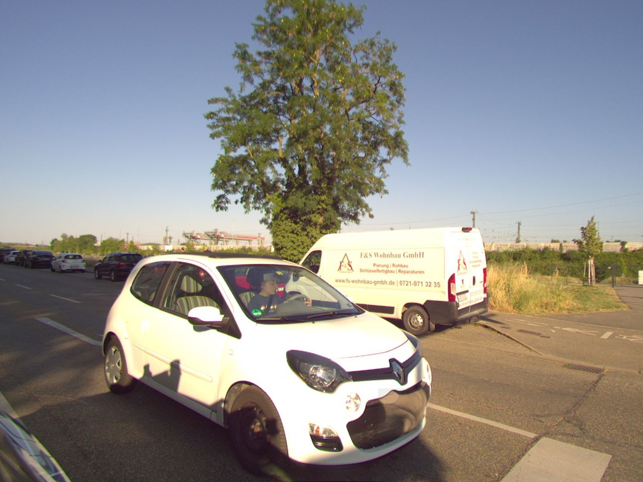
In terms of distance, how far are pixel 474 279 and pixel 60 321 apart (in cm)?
917

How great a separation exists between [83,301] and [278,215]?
1109 centimetres

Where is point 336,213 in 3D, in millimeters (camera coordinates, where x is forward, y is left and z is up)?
(22313, -864, 1525)

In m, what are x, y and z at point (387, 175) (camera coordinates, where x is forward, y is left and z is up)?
(24.95, -4.13, 3.99)

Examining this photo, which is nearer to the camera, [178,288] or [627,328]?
[178,288]

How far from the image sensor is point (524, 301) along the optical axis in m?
12.8

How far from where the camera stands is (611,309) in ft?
45.8

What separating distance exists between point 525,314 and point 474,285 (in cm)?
368

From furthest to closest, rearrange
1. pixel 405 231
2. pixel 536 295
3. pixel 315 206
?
1. pixel 315 206
2. pixel 536 295
3. pixel 405 231

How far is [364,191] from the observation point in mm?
20461

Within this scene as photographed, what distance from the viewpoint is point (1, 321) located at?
28.4ft

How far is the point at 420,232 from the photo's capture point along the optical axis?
9.17 metres

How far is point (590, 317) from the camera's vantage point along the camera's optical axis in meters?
11.5

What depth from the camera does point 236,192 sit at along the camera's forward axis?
23.8m

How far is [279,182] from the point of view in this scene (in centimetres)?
2474

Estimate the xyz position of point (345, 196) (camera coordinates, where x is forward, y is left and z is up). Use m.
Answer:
(20.91, -1.26, 2.26)

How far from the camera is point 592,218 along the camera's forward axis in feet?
105

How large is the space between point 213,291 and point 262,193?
2170cm

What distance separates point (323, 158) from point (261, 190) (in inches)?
173

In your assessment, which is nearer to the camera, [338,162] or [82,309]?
[82,309]

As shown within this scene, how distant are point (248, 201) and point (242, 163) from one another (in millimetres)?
2366

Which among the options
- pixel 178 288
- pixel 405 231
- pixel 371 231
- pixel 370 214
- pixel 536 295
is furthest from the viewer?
pixel 370 214

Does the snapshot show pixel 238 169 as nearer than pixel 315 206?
No
